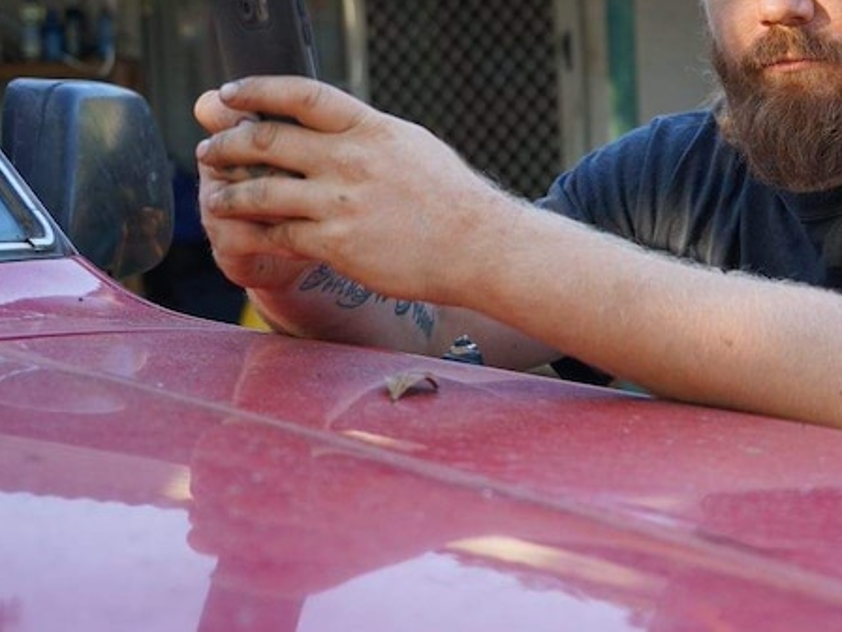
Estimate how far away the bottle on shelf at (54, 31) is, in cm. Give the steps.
Opposite edges: (50, 8), (56, 61)
Real size ≈ 25.9 cm
Size in the image = √((56 - 50)² + (61 - 8)²) = 53 px
Focal length ≈ 1770 px
Depth = focal length × real size / size in the image = 1770 × 25.9 / 53 = 865.0 cm
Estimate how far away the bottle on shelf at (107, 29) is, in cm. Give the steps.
Opposite edges: (106, 5), (106, 59)
Real size ≈ 26.4 cm
Size in the image = 59 - 5 = 54 px
Depth = focal length × real size / size in the image = 1770 × 26.4 / 54 = 865.3 cm
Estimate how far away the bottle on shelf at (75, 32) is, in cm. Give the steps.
Opposite edges: (74, 3), (76, 59)
Real size ≈ 27.4 cm
Size in the image = √((76 - 74)² + (59 - 3)²) = 56 px
Depth = focal length × real size / size in the image = 1770 × 27.4 / 56 = 866.0 cm
